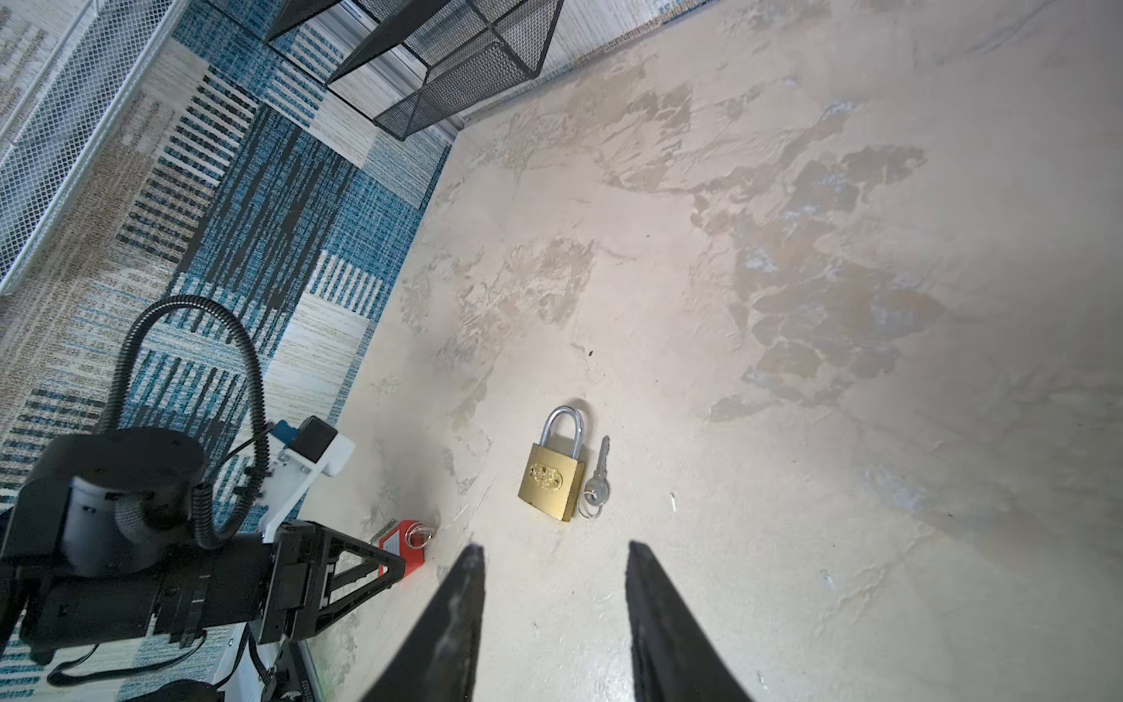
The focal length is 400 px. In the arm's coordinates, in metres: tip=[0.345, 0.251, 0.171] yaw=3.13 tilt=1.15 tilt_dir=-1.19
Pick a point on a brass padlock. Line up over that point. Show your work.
Brass padlock: at (551, 478)
Spot straight below the gripper: (753, 583)
Gap right in the picture ≈ -0.115 m
Gap up in the picture ≈ 0.063 m
Picture right, in the arm's axes = (cos(yaw), sin(yaw)) = (cos(3.13), sin(3.13)) = (-1.000, 0.012)
Picture up, in the arm's axes = (-sin(yaw), cos(yaw)) = (-0.012, -1.000)
Move = gap right × picture right + gap up × picture up = -0.115 × (-1.000, 0.012) + 0.063 × (-0.012, -1.000) = (0.114, -0.064) m
Target = tip + move = (0.345, 0.251) + (0.114, -0.064) = (0.459, 0.187) m
Length of the move = √(0.114² + (-0.064)²) = 0.131 m
Lined up before moving (within 0.02 m)? 0.131 ≥ 0.02, so no
